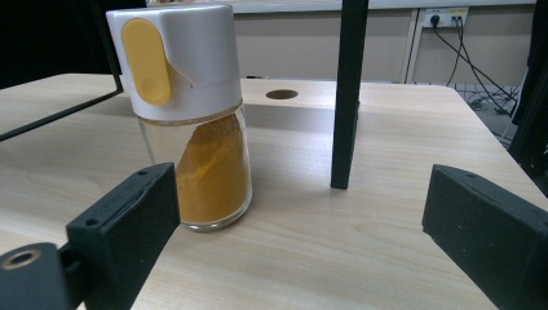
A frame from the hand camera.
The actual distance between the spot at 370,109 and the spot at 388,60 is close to 1.09 metres.
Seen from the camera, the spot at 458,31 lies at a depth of 1.24 metres.
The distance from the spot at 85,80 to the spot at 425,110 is 0.74 metres.
